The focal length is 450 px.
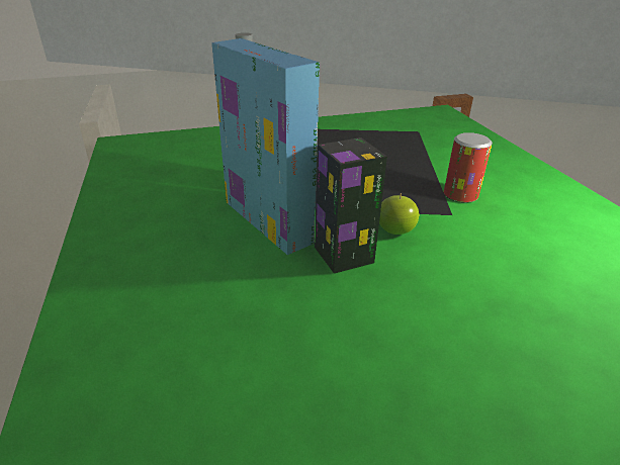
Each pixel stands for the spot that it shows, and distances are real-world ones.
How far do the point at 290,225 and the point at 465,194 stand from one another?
14.62 inches

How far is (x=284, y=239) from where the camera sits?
731mm

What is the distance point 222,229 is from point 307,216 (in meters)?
0.171

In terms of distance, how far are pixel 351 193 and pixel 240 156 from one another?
231 millimetres

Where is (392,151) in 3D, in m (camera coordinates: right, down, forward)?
(0.199, -0.198, 1.093)

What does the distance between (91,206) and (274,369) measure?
0.537 m

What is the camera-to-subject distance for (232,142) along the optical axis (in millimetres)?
768

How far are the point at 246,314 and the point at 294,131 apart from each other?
0.266 meters

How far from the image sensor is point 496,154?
1086 mm

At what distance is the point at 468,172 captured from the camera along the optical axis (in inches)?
33.53

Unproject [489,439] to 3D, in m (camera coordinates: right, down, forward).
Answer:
(0.185, 0.215, 0.492)

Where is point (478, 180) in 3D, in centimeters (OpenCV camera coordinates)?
(31.7, -9.9, 86.5)

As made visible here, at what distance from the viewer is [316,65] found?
1.965 feet

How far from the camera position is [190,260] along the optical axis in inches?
28.56

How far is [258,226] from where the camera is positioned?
0.796 m

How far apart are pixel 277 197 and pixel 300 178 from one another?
5.2cm

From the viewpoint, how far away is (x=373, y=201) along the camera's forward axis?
65.9 centimetres

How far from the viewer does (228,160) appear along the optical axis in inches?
31.73
